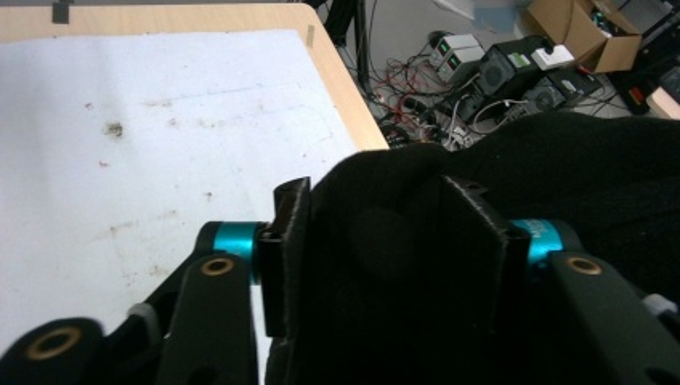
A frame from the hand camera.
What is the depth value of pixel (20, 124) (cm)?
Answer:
44.0 centimeters.
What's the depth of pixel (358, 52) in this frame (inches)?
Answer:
59.4 inches.
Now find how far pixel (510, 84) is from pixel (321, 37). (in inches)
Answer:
44.2 inches.
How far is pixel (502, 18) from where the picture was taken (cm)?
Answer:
234.7 centimeters.
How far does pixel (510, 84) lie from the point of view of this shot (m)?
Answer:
1.498 meters.
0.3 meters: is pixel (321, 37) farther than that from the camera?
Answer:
Yes.
